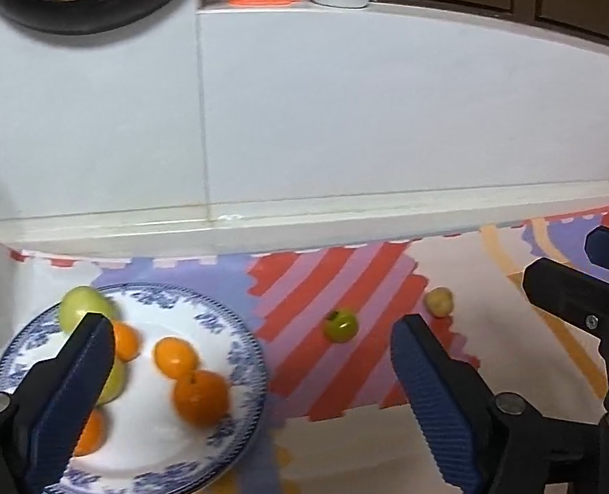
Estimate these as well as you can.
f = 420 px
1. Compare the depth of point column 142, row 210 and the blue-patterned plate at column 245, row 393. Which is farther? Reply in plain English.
Point column 142, row 210 is the more distant one.
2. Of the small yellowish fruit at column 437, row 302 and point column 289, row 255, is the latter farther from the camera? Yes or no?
Yes
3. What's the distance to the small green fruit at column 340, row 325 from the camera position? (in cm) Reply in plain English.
34.1 centimeters or so.
